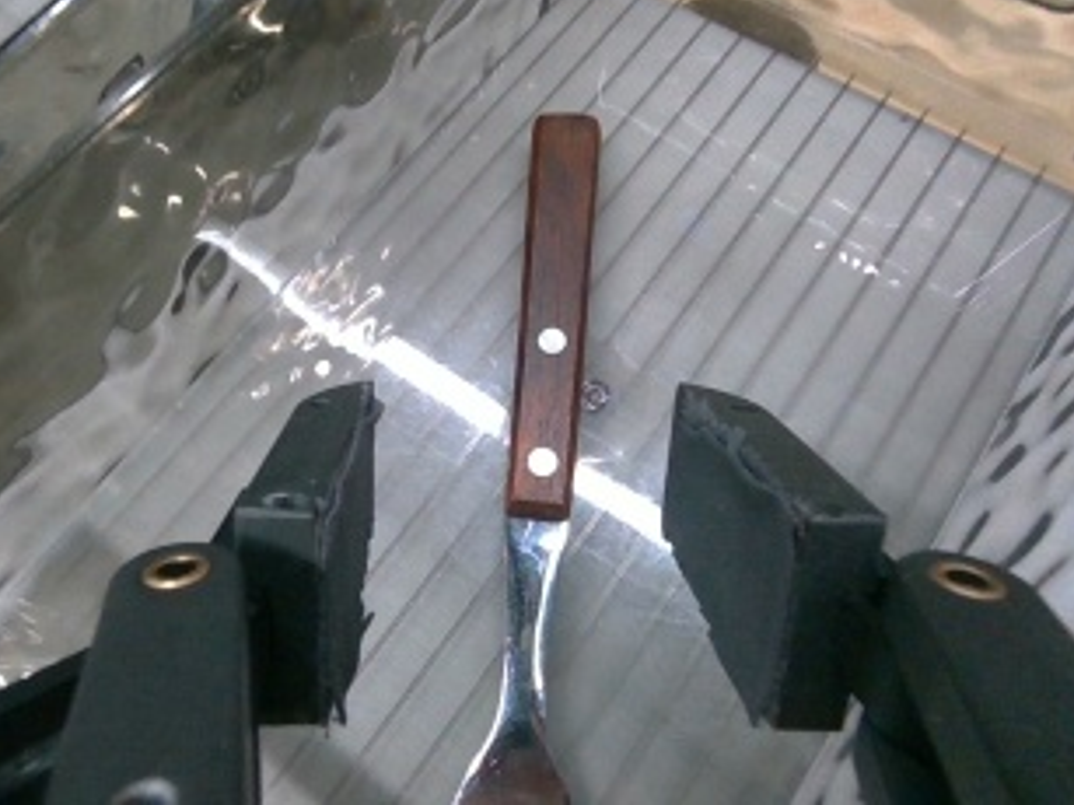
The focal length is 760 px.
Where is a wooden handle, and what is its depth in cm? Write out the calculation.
Pixel: (568, 134)
Opposite edges: (523, 315), (586, 319)
Size in the image = sqrt((586 - 523)^2 + (319 - 315)^2) = 63 px
Real size ≈ 1.4 cm
Distance = focal length * real size / size in the image = 760 * 1.4 / 63 = 16.9 cm
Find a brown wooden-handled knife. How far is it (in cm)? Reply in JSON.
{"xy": [557, 316], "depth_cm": 16.6}
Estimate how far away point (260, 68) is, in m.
0.138
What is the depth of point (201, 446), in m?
0.170
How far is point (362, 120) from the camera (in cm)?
17.1
